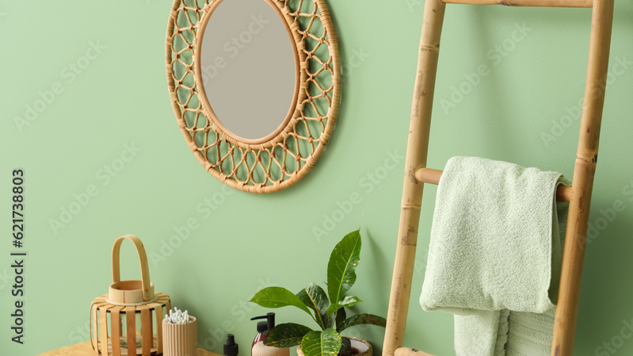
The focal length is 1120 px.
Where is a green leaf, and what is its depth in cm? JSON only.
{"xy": [343, 266], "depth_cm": 219.3}
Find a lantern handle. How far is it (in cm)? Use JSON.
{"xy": [139, 258], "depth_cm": 248.3}
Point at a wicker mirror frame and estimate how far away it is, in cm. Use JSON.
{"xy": [308, 50], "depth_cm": 231.7}
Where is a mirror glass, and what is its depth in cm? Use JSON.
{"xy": [249, 66], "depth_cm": 240.9}
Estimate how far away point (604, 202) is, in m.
1.976
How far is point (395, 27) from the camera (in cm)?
219.1
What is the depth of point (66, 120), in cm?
283.8
